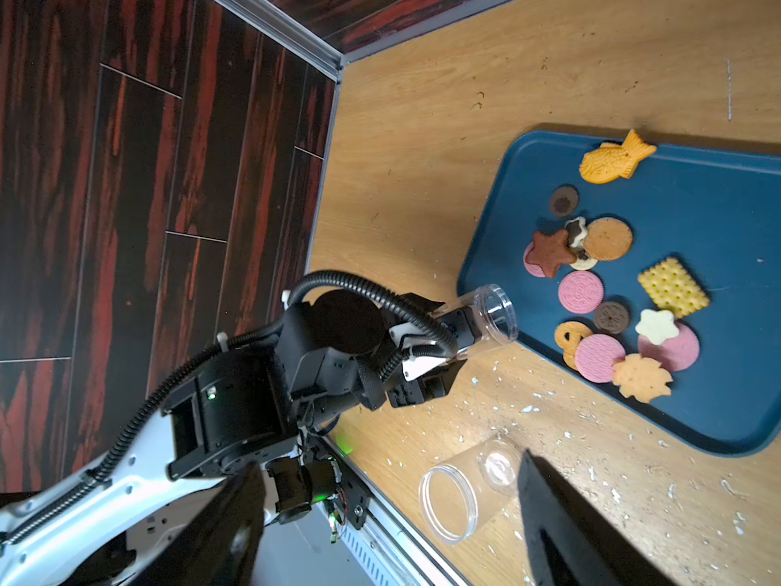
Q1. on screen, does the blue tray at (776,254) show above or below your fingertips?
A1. above

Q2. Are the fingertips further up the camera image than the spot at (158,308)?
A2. no

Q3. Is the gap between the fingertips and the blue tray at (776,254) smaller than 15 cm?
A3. no

